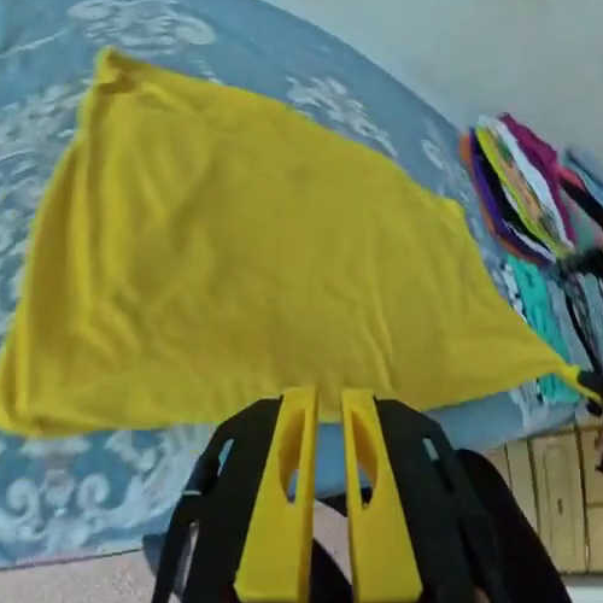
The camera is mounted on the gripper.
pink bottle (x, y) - no pink bottle in view
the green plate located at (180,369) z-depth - not visible
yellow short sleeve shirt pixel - (228,259)
